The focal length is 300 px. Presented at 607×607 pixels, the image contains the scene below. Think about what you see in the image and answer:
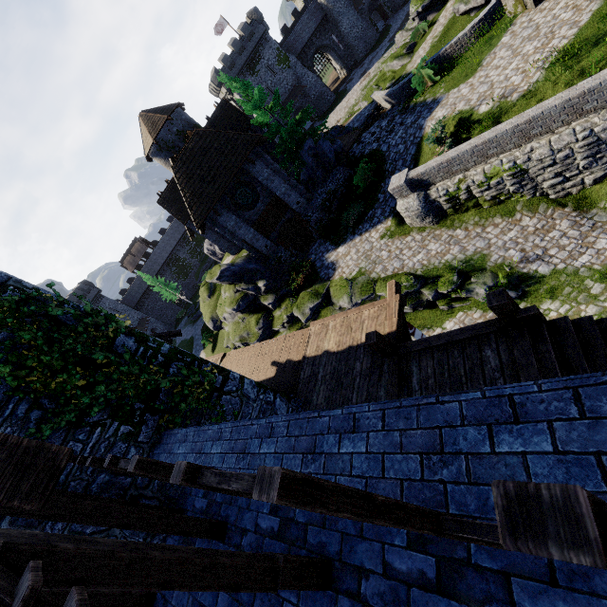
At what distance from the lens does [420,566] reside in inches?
119

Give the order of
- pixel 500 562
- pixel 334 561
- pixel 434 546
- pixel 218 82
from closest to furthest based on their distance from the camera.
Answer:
pixel 500 562, pixel 434 546, pixel 334 561, pixel 218 82

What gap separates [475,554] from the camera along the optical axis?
9.03ft

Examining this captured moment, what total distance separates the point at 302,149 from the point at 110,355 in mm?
19007

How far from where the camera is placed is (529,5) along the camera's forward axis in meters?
14.1

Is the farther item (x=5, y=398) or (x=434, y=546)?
(x=5, y=398)

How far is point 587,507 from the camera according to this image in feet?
1.82

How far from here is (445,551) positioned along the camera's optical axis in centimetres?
295

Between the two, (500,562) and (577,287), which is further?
(577,287)

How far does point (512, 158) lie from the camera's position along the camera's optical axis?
12.3 meters

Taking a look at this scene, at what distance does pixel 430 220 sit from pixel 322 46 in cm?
5421

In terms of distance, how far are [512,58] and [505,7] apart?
403 centimetres

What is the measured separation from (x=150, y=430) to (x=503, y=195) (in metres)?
16.1

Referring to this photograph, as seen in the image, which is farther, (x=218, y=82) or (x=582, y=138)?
(x=218, y=82)

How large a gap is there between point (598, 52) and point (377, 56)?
1721 inches

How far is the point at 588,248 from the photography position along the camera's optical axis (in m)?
11.4

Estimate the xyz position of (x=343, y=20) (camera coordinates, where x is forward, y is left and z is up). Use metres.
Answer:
(48.91, -6.50, 45.62)

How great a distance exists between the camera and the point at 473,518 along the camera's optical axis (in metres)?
2.06

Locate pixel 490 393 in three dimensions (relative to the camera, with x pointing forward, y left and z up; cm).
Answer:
(236, -146, -70)

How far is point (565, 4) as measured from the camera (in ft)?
40.8

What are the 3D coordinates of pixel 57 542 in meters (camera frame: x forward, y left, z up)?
(2.35, 1.90, -1.85)

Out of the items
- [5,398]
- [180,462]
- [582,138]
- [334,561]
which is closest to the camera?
[180,462]

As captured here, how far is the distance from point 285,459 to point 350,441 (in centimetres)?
106
